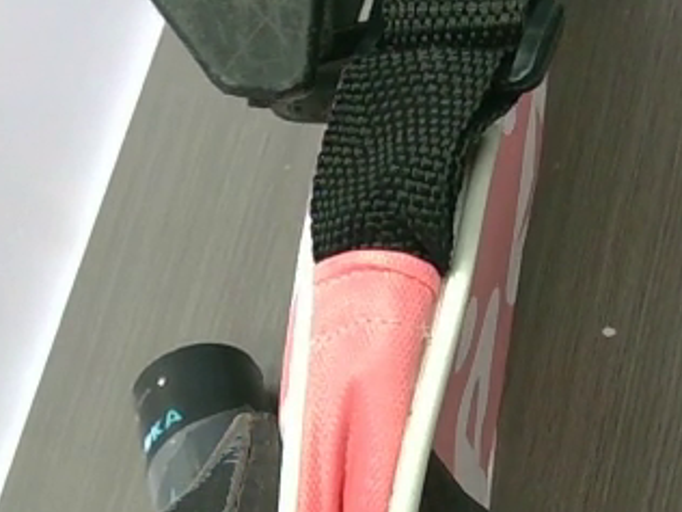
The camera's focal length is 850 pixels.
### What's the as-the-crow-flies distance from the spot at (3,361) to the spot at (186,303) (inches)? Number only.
9.3

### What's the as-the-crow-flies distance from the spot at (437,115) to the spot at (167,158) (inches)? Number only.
22.4

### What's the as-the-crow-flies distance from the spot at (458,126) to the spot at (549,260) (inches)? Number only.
9.7

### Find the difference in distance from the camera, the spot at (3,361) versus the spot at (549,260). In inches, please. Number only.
13.9

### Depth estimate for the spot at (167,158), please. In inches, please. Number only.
25.7

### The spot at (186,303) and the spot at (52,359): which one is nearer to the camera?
spot at (186,303)

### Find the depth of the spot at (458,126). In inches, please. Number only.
4.0

